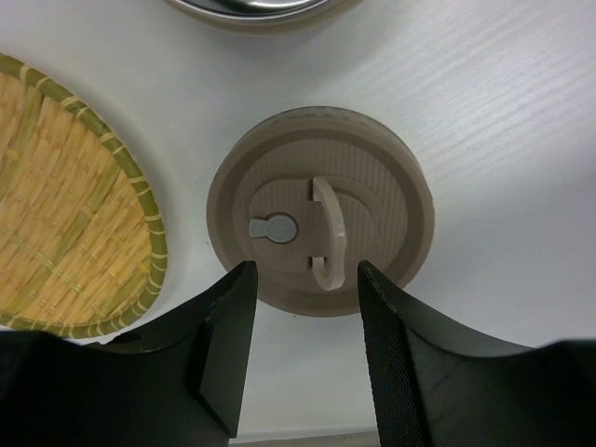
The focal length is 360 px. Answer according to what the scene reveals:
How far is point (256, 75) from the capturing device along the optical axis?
0.168 meters

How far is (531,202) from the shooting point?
0.608 feet

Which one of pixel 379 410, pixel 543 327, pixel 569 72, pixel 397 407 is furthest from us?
pixel 543 327

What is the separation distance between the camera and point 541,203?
0.185 m

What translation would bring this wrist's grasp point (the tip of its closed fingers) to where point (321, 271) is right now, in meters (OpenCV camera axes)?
(0.009, 0.006, 0.045)

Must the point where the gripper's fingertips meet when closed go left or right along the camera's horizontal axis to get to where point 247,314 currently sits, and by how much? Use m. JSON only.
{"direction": "left", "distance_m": 0.020}

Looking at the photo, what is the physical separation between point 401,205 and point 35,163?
7.58 inches

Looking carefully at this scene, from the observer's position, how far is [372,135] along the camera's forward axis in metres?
0.161

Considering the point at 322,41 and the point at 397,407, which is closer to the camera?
the point at 397,407

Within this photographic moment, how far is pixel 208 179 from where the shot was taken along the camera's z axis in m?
0.197

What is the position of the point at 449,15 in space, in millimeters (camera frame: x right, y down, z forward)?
(61, -86, 149)

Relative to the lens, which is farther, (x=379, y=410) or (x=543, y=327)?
(x=543, y=327)

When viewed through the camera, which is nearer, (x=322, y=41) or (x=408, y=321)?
(x=408, y=321)

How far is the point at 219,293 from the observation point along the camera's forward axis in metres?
0.107

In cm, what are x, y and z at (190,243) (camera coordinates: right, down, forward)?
(-6.7, 1.2, 21.8)

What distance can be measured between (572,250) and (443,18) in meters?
0.142

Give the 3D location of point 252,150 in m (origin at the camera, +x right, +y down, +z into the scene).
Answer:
(-0.023, -0.034, 0.168)

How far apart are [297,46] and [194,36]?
47 mm

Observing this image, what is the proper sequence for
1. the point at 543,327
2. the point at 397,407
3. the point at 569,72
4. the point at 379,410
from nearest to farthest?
the point at 397,407 → the point at 379,410 → the point at 569,72 → the point at 543,327

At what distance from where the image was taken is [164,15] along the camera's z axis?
0.159m

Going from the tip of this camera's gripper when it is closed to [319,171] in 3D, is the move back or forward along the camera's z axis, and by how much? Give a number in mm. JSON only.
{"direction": "forward", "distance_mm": 23}

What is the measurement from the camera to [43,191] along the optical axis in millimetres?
201

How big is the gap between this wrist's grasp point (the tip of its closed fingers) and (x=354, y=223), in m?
0.045

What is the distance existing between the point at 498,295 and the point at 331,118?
0.485ft

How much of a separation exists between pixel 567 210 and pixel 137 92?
0.225 m

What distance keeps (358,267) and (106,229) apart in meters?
0.144

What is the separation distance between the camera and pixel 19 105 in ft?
0.565
